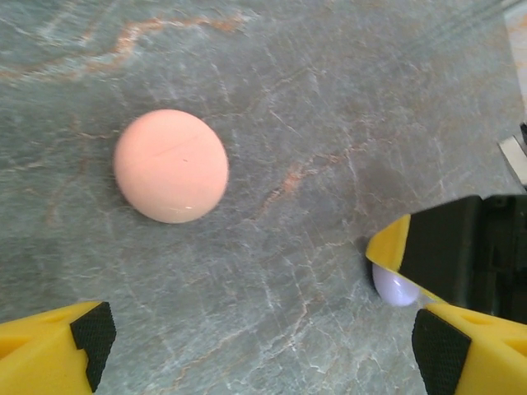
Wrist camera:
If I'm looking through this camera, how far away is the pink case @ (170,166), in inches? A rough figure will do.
5 in.
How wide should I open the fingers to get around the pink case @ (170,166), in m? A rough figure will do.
0.05 m.
